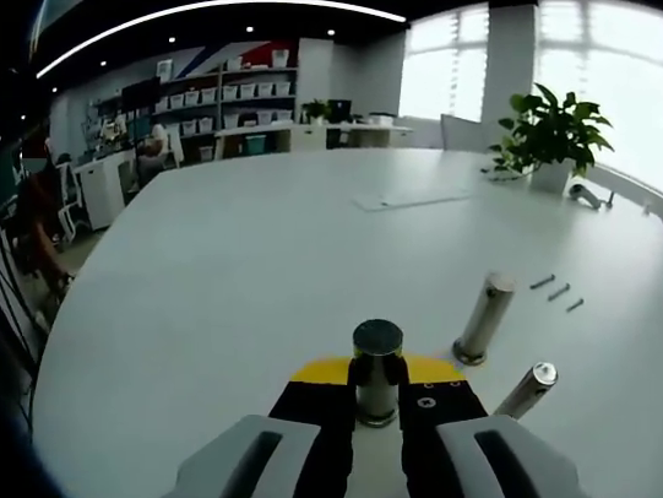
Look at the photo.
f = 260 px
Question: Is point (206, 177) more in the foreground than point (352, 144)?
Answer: Yes

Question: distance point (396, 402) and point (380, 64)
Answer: Around 5.32 metres

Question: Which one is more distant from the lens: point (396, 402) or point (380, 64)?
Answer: Point (380, 64)

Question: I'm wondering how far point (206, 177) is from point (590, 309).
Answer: Around 0.78 metres

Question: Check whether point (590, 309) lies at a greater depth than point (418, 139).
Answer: No

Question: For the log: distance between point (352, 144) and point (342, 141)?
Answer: Around 0.27 metres

